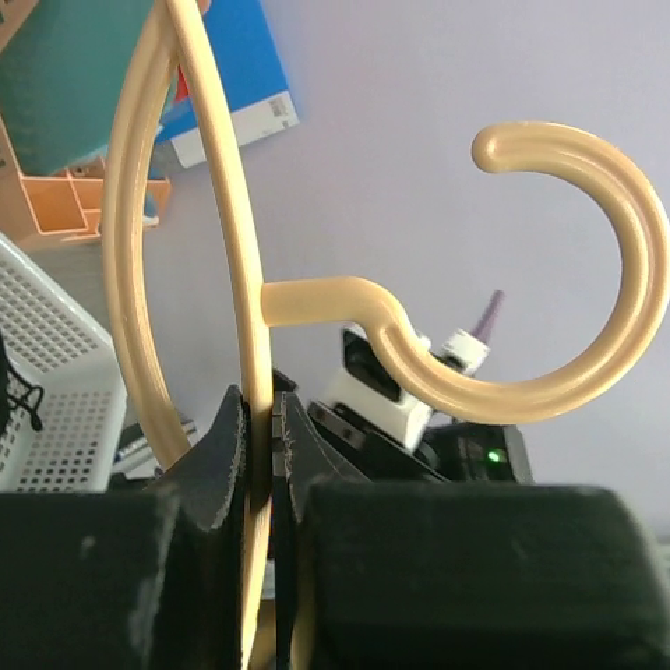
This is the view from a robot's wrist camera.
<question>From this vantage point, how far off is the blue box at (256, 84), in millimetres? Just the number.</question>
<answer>781</answer>
